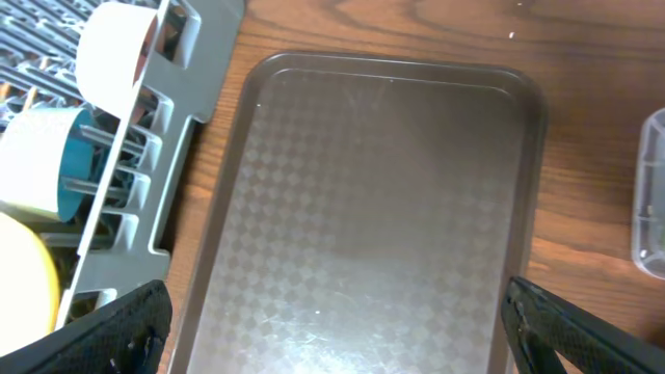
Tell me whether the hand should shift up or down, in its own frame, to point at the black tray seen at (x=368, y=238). down
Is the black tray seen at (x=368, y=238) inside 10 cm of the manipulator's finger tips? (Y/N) N
